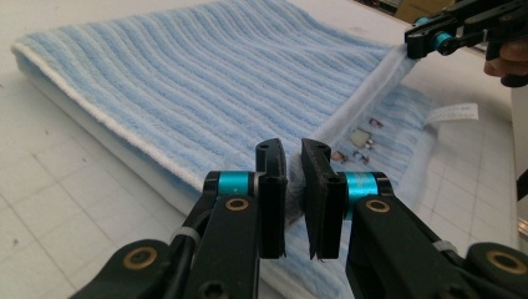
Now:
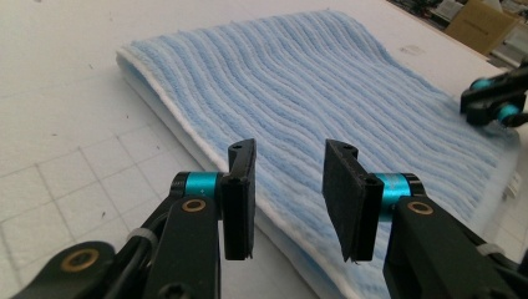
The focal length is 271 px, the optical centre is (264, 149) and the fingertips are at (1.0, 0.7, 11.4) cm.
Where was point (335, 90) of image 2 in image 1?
[271, 72]
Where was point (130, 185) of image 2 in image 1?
[50, 204]
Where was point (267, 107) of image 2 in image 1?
[200, 100]
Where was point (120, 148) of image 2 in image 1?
[37, 167]
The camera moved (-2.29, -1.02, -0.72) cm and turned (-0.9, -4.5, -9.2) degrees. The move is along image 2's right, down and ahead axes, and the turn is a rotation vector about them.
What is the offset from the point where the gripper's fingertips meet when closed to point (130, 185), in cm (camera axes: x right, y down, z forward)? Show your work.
In image 1: (50, 204)
Lens distortion: small
Corrected for the turn = (50, 204) rotated by (0.9, 4.5, 9.2) degrees = (78, 165)
Parallax in x = 78 - 130 = -52 px
Pixels from centre = 78 - 264 = -186 px
Depth = (focal length · move right - pixels from centre · move ahead) / parallax = (271 · (-2.29) - (-186) · (-0.72)) / (-52) = (-620.59 - 133.92) / (-52) = -754.51 / (-52) = 14.5 cm
Right of the camera = (x - centre x) · depth / focal length = (130 - 264) · 14.5 / 271 = -7.2 cm
Down from the camera = (y - centre y) · depth / focal length = (185 - 149) · 14.5 / 271 = 1.9 cm
From the fingertips = (right, down, depth) - fingertips = (-7.2, 1.9, 14.5) - (1.0, 0.7, 11.4) = (-8.2, 1.2, 3.1) cm
Is that point where the fingertips would close? no
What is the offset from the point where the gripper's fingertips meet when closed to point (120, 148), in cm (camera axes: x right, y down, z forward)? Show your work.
In image 1: (37, 167)
Lens distortion: small
Corrected for the turn = (37, 167) rotated by (0.9, 4.5, 9.2) degrees = (71, 129)
Parallax in x = 71 - 120 = -49 px
Pixels from centre = 71 - 264 = -193 px
Depth = (focal length · move right - pixels from centre · move ahead) / parallax = (271 · (-2.29) - (-193) · (-0.72)) / (-49) = (-620.59 - 138.96) / (-49) = -759.55 / (-49) = 15.5 cm
Right of the camera = (x - centre x) · depth / focal length = (120 - 264) · 15.5 / 271 = -8.2 cm
Down from the camera = (y - centre y) · depth / focal length = (148 - 149) · 15.5 / 271 = -0.1 cm
From the fingertips = (right, down, depth) - fingertips = (-8.2, -0.1, 15.5) - (1.0, 0.7, 11.4) = (-9.2, -0.8, 4.1) cm
Is that point where the fingertips would close? no
